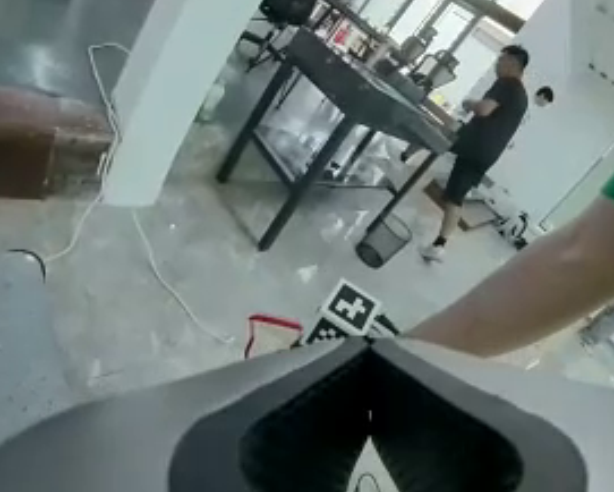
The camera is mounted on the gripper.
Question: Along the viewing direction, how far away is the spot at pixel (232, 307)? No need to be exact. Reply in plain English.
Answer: The spot at pixel (232, 307) appears at a camera distance of 4 feet.

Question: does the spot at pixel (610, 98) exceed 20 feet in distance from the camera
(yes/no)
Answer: no

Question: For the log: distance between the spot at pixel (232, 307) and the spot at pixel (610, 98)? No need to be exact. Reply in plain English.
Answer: Taking depth into account, the spot at pixel (232, 307) and the spot at pixel (610, 98) are 18 feet apart.

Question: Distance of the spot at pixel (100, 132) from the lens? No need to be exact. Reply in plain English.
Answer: Along the camera's viewing axis, the spot at pixel (100, 132) is 3 feet out.

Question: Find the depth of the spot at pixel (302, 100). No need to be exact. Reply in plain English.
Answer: From the viewpoint of this photo, the spot at pixel (302, 100) is 7 feet away.

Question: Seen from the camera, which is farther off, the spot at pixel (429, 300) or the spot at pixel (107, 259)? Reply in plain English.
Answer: Of the two, the spot at pixel (429, 300) and the spot at pixel (107, 259), the farther is the spot at pixel (429, 300).

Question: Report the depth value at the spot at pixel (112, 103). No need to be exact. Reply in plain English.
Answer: The estimated depth of the spot at pixel (112, 103) from the camera is 4 feet.

